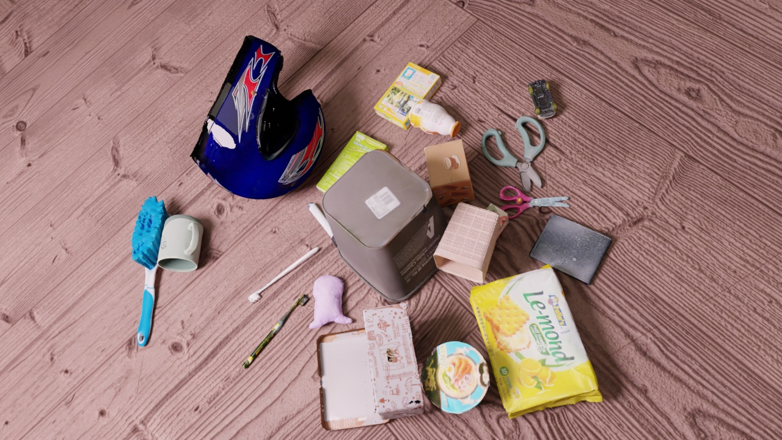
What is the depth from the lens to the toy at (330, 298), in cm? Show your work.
Edges: (323, 275), (323, 325)
Actual size across the view ~ 9.9 cm
Size in the image = 325 - 275 = 50 px
Focal length ~ 560 px
Distance = focal length * actual size / size in the image = 560 * 9.9 / 50 = 110.9 cm
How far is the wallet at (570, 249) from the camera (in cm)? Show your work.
Edges: (541, 233), (601, 262)
Actual size across the view ~ 12.2 cm
Size in the image = sqrt((601 - 541)**2 + (262 - 233)**2) = 67 px
Distance = focal length * actual size / size in the image = 560 * 12.2 / 67 = 102.0 cm
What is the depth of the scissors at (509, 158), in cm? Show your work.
Edges: (526, 115), (526, 191)
Actual size across the view ~ 15.3 cm
Size in the image = 191 - 115 = 76 px
Distance = focal length * actual size / size in the image = 560 * 15.3 / 76 = 112.7 cm
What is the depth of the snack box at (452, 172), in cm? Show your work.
Edges: (441, 143), (455, 204)
Actual size across the view ~ 12.3 cm
Size in the image = sqrt((455 - 441)**2 + (204 - 143)**2) = 63 px
Distance = focal length * actual size / size in the image = 560 * 12.3 / 63 = 109.3 cm
